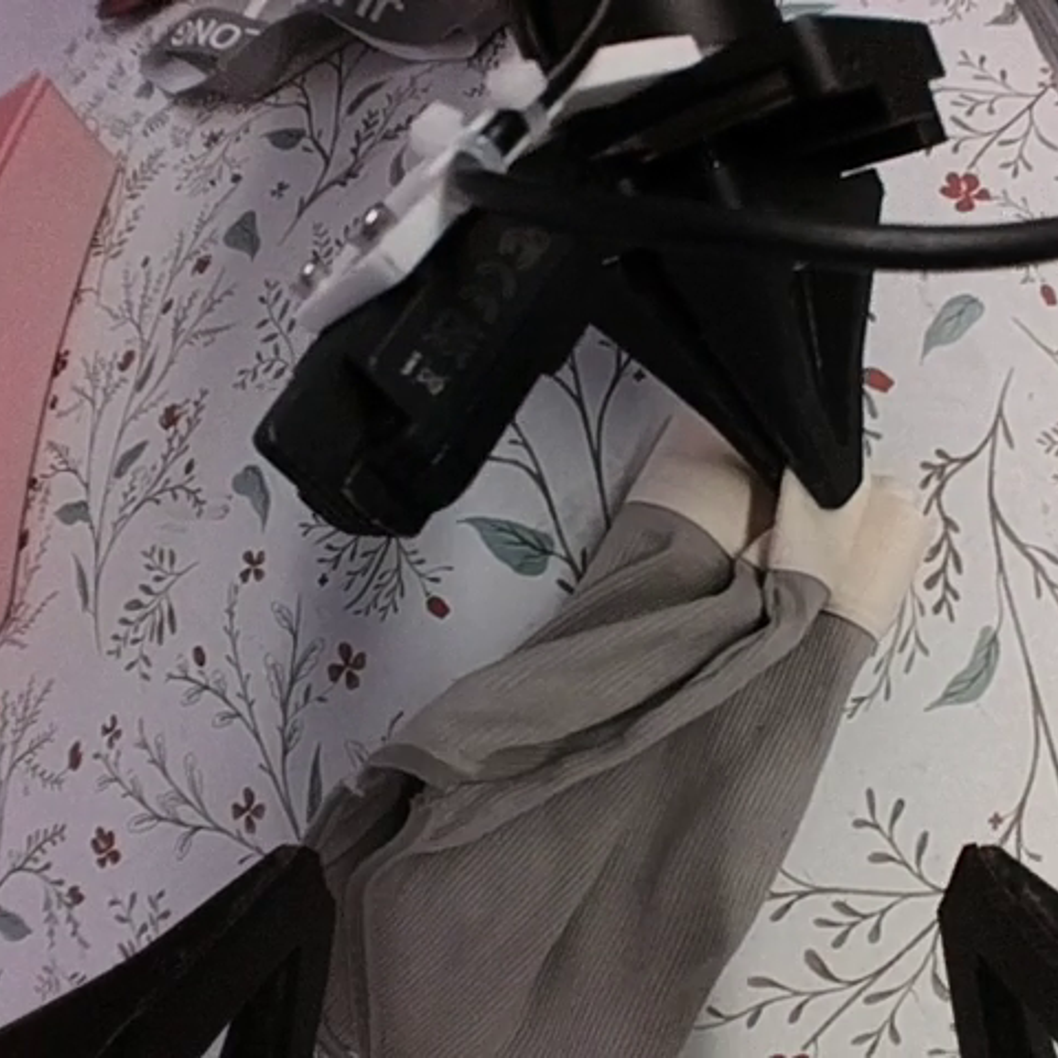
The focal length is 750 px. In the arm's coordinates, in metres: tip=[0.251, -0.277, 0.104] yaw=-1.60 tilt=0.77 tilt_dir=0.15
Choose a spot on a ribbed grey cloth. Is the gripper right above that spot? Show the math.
Ribbed grey cloth: at (556, 858)
Going straight down, the gripper lands at: (699, 830)
Gap right in the picture ≈ -0.037 m
Gap up in the picture ≈ -0.008 m
Picture right, in the arm's axes = (cos(yaw), sin(yaw)) = (cos(-1.60), sin(-1.60)) = (-0.029, -1.000)
Picture up, in the arm's axes = (-sin(yaw), cos(yaw)) = (1.000, -0.029)
Move = gap right · picture right + gap up · picture up = -0.037 · (-0.029, -1.000) + (-0.008) · (1.000, -0.029) = (-0.007, 0.037) m
Goal = tip + move = (0.251, -0.277) + (-0.007, 0.037) = (0.244, -0.240) m
Length of the move = √((-0.007)² + 0.037²) = 0.038 m
Lined up (within 0.02 m)? 0.038 ≥ 0.02, so no
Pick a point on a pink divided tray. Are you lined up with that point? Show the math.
Pink divided tray: at (27, 175)
Going straight down, the gripper lands at: (699, 830)
Gap right in the picture ≈ -0.316 m
Gap up in the picture ≈ 0.266 m
Picture right, in the arm's axes = (cos(yaw), sin(yaw)) = (cos(-1.60), sin(-1.60)) = (-0.029, -1.000)
Picture up, in the arm's axes = (-sin(yaw), cos(yaw)) = (1.000, -0.029)
Move = gap right · picture right + gap up · picture up = -0.316 · (-0.029, -1.000) + 0.266 · (1.000, -0.029) = (0.275, 0.308) m
Goal = tip + move = (0.251, -0.277) + (0.275, 0.308) = (0.526, 0.031) m
Length of the move = √(0.275² + 0.308²) = 0.413 m
Lined up (within 0.02 m)? 0.413 ≥ 0.02, so no
